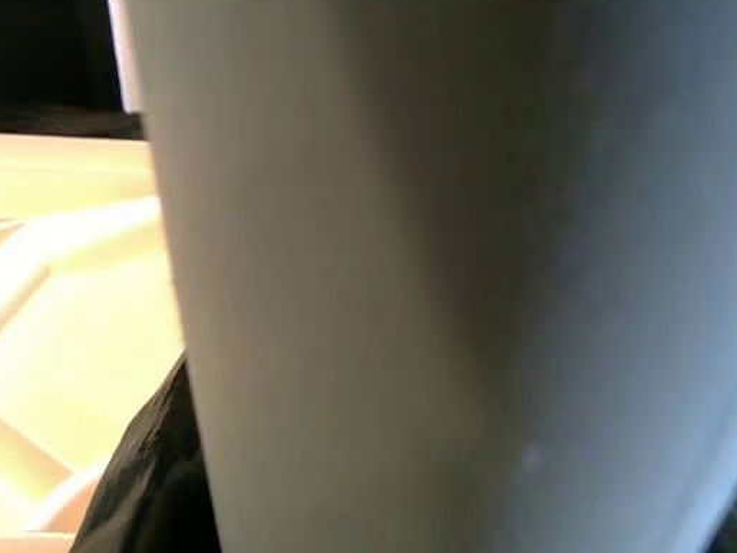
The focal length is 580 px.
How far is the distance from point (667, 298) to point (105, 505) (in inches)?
2.39

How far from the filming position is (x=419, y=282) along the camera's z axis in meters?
0.050

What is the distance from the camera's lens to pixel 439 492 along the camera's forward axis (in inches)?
2.30

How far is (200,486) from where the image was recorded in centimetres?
6.3

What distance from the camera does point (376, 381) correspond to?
0.177 feet

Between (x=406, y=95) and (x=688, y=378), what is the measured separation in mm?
39

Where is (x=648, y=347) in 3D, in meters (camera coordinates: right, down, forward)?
(0.026, 0.006, 0.055)

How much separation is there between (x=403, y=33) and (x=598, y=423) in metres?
0.040

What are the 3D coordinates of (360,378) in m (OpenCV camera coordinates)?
(-0.001, 0.009, 0.054)

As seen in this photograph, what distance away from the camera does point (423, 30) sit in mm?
43

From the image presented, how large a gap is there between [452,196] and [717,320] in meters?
0.030

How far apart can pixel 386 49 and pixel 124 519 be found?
0.053 m

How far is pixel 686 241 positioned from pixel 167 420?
0.056m

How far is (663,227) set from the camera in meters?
0.050

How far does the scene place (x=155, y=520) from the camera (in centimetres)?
6.0

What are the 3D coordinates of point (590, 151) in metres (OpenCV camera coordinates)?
(0.017, -0.010, 0.046)

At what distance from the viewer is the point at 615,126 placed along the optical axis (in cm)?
4.5

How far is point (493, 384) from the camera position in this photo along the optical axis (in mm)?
53
